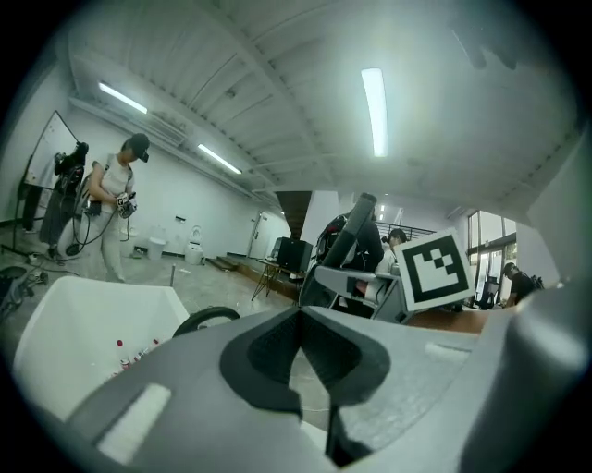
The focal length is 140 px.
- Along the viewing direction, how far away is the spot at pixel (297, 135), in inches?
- Around 83.7 in.
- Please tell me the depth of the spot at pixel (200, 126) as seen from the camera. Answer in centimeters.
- Around 188.9 cm.
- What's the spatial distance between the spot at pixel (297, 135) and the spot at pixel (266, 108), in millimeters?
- Around 686 mm.
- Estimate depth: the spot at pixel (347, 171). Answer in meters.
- Around 2.756 m.
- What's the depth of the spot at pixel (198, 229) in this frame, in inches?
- Around 137.5 in.
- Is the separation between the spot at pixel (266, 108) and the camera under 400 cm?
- Yes.
